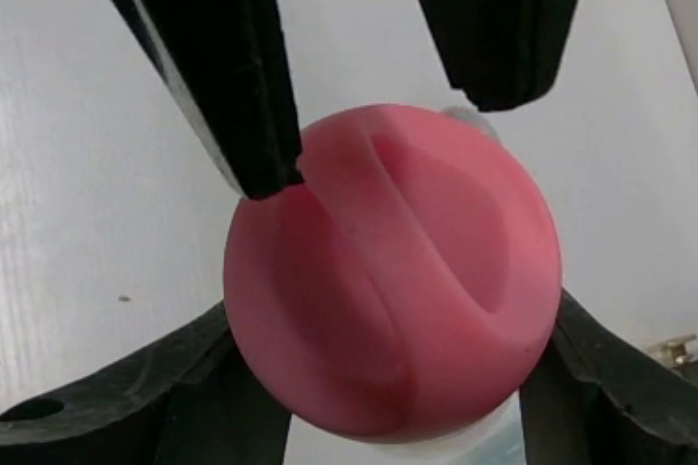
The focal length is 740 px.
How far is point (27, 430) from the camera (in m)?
0.065
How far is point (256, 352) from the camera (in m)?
0.085
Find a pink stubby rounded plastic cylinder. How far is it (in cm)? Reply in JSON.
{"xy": [382, 283], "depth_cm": 7.7}
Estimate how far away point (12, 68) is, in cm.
36.6
